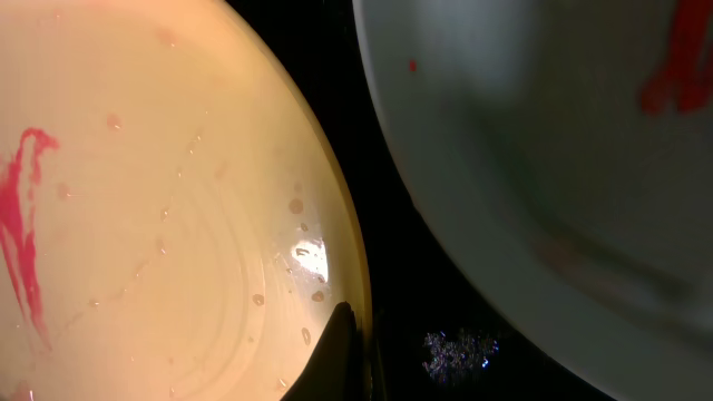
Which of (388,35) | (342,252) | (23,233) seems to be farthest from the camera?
(23,233)

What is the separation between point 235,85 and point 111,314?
88mm

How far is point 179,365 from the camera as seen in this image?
117 mm

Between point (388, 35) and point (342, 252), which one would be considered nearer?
point (388, 35)

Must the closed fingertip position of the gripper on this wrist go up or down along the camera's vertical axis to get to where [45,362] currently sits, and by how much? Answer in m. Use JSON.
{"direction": "down", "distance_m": 0.025}

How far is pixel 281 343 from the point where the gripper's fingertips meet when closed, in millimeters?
26

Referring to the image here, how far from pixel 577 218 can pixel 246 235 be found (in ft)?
0.28

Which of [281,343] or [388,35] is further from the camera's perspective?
[281,343]

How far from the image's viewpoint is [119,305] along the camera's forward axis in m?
0.12

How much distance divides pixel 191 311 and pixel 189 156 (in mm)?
48

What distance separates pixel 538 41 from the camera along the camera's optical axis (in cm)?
8.1

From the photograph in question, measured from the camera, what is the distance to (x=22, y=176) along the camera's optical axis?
11.4 centimetres

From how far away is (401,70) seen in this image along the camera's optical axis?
74 mm

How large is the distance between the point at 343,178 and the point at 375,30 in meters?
0.04

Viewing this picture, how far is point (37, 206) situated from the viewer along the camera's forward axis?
0.12 metres

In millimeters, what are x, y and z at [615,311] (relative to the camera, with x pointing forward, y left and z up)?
(90, -66, -28)

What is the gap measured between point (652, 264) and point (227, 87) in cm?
11.4

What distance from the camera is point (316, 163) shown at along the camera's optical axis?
0.301 feet

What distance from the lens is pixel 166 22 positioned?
9.2 centimetres

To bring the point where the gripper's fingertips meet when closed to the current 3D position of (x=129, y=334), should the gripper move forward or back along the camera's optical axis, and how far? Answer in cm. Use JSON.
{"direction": "forward", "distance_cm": 2.4}

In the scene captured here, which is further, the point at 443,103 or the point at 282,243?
the point at 282,243

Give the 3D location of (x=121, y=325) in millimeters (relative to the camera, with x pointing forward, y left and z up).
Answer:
(119, 77, -42)

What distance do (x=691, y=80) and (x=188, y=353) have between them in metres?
0.15

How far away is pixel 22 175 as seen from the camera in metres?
0.11

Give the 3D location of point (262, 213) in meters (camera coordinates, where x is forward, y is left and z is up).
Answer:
(0.101, 0.025, -0.004)

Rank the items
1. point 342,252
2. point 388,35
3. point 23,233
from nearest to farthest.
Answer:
point 388,35
point 342,252
point 23,233

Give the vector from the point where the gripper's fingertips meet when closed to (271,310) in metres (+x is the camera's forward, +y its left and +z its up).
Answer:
(0.011, 0.024, 0.002)
